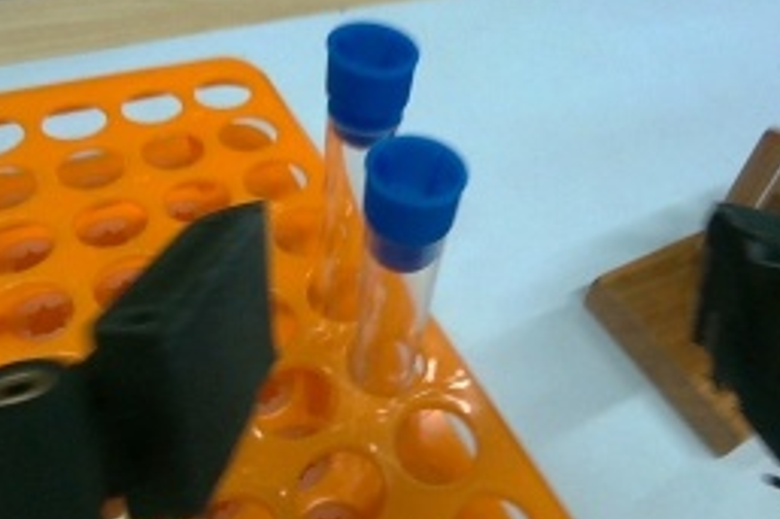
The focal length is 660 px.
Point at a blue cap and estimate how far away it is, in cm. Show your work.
Pixel: (374, 53)
Opposite edges: (329, 79), (411, 84)
Size in pixels = √((411 − 329)² + (84 − 79)²) = 82 px
Physical size ≈ 1.4 cm
Depth = focal length × physical size / size in pixels = 660 × 1.4 / 82 = 11.3 cm
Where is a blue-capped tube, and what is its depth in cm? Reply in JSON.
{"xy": [417, 177], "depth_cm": 10.4}
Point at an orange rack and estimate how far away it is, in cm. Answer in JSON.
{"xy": [1, 201], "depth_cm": 17.9}
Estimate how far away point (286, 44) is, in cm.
32.6
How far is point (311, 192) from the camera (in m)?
0.190
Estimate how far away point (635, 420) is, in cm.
20.9
